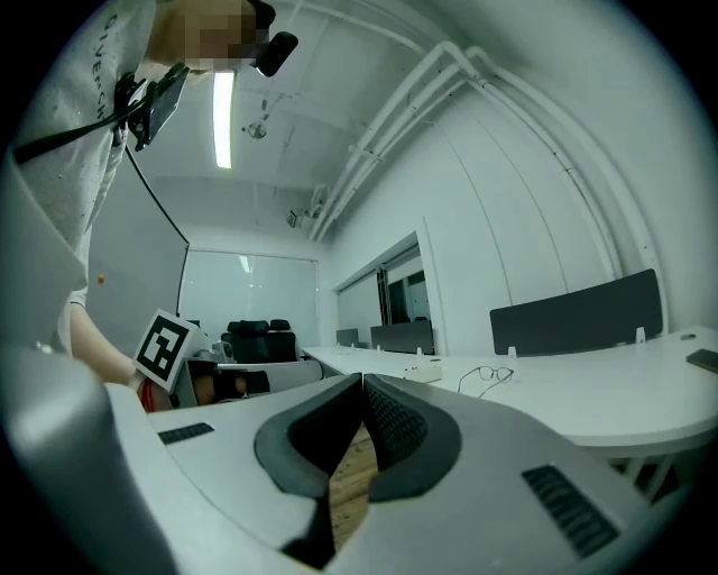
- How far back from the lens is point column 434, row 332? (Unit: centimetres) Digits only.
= 120.3
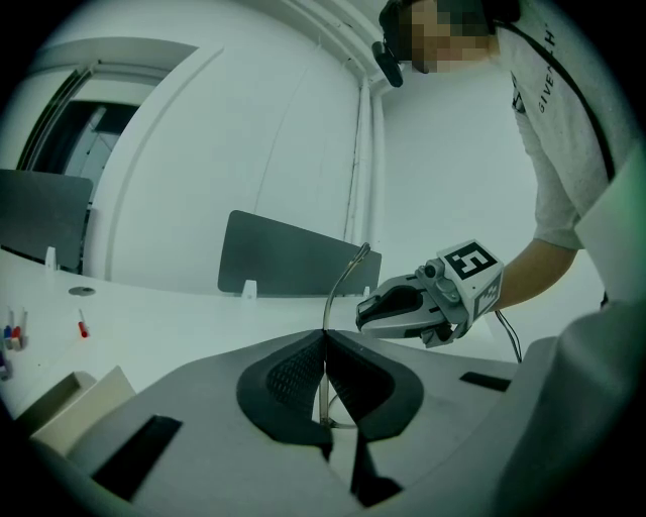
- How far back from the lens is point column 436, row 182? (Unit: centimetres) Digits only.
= 83.8
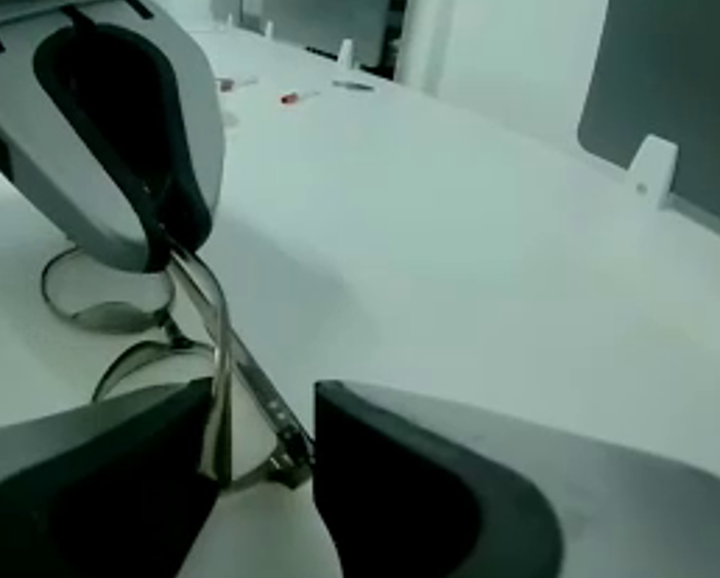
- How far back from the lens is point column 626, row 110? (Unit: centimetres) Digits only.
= 37.8
